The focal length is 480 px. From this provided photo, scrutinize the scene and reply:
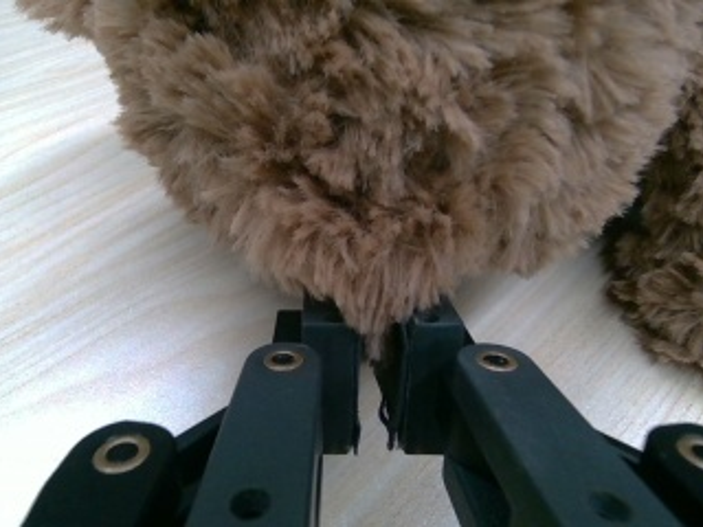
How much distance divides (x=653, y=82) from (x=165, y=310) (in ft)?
0.411

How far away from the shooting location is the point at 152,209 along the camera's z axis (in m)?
0.163

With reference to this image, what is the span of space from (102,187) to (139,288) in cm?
5.2

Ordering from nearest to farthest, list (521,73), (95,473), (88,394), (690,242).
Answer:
(95,473)
(521,73)
(88,394)
(690,242)

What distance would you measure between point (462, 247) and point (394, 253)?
0.038ft

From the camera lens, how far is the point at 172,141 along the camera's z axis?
3.27 inches

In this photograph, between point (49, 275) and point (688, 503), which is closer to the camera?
point (688, 503)

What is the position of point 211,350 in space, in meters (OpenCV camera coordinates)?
(-0.039, 0.024, 0.129)

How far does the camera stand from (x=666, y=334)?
0.143 meters

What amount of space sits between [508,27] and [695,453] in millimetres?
61

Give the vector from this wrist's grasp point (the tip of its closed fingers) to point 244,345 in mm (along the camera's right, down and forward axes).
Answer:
(-32, 15, 17)

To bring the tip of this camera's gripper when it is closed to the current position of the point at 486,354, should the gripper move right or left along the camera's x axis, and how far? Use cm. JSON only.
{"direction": "right", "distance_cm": 1.9}

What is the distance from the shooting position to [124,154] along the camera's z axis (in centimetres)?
18.1

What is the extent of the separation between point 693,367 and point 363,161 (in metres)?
0.121

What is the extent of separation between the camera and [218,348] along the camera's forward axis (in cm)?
13.0

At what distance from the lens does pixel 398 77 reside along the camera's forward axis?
0.223ft

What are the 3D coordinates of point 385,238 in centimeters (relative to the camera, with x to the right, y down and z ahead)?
(0.5, -0.4, 7.9)

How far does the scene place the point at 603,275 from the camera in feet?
0.519

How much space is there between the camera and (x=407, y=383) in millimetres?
81

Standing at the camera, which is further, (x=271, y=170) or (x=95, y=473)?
(x=271, y=170)

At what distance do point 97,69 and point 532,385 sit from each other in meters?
0.242

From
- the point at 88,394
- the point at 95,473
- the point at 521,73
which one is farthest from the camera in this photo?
the point at 88,394

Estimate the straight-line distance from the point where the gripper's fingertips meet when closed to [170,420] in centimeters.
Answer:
5.7

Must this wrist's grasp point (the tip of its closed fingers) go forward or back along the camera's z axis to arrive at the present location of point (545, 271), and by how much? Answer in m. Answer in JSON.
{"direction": "forward", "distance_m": 0.043}

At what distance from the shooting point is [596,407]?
0.127 meters

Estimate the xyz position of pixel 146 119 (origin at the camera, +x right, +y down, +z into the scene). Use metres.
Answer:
(-0.037, -0.026, 0.083)

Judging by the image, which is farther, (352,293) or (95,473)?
(352,293)
